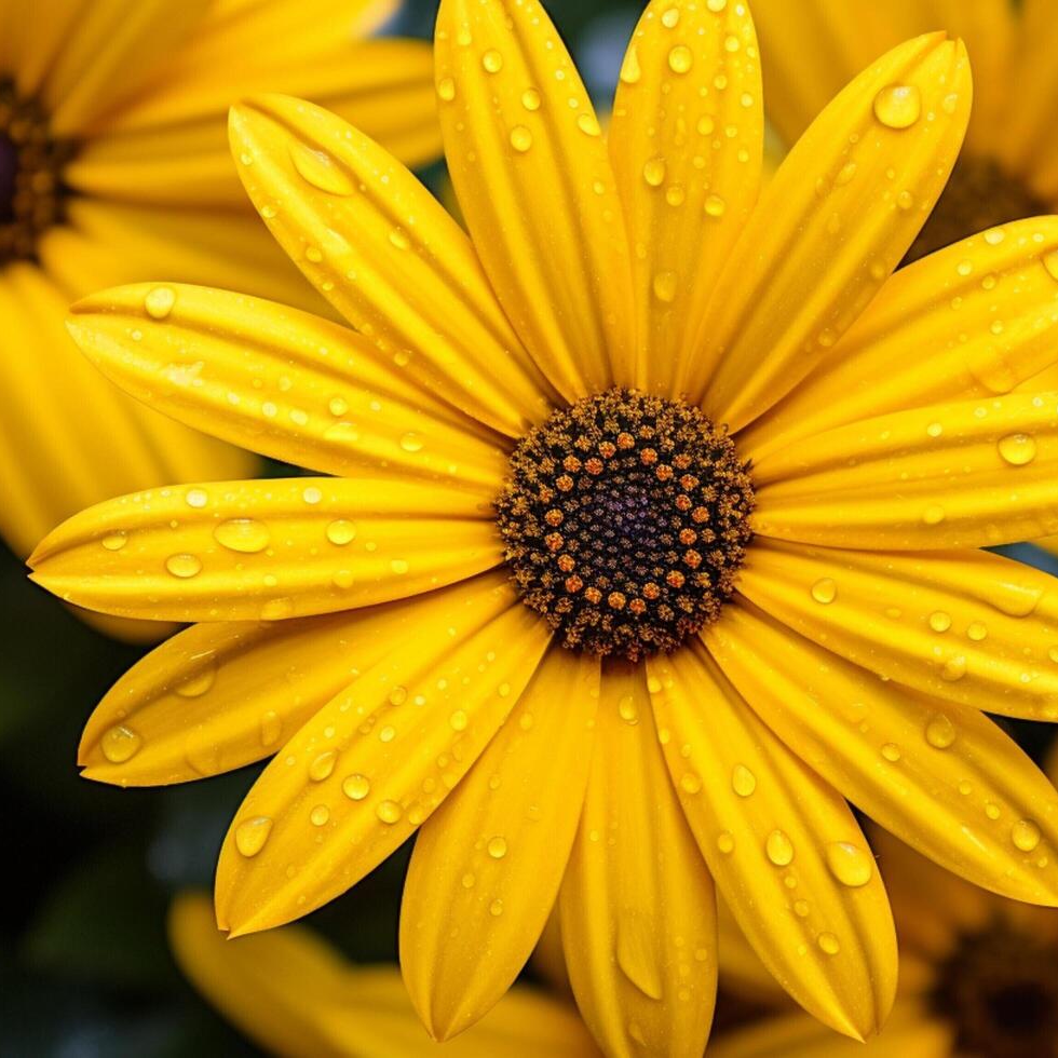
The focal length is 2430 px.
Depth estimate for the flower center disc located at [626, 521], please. The depth is 6.6 in.
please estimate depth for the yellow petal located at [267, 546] About 6.0 in from the camera.
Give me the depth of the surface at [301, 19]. Depth: 7.1 in.
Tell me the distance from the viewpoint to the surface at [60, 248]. About 7.1 in.
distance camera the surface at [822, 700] The depth is 6.3 in.
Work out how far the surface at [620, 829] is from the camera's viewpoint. It's roughly 6.3 in from the lens.
